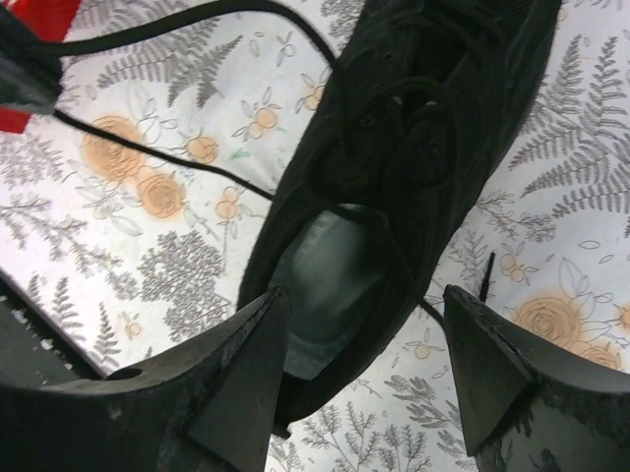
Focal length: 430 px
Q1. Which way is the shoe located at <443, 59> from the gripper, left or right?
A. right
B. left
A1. A

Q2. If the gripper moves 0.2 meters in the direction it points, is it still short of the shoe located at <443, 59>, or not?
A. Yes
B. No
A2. B

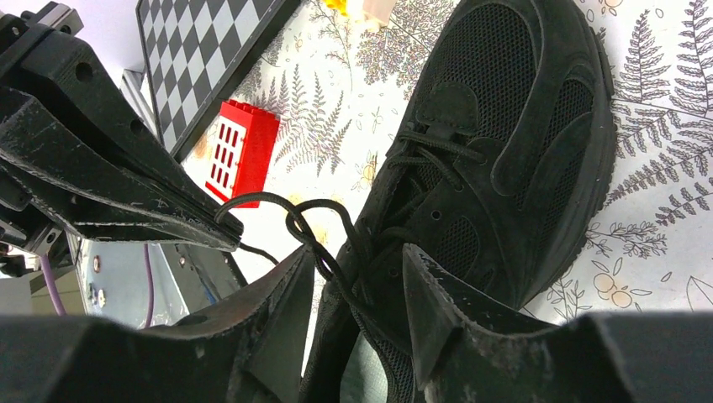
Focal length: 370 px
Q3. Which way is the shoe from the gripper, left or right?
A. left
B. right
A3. B

